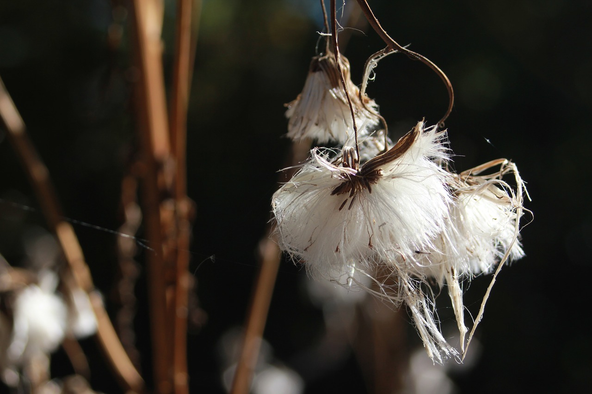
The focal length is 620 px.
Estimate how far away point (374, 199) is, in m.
0.084
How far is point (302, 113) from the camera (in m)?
0.096
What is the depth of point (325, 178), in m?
0.086
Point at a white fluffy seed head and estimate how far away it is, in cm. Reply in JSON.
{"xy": [366, 210], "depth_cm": 8.5}
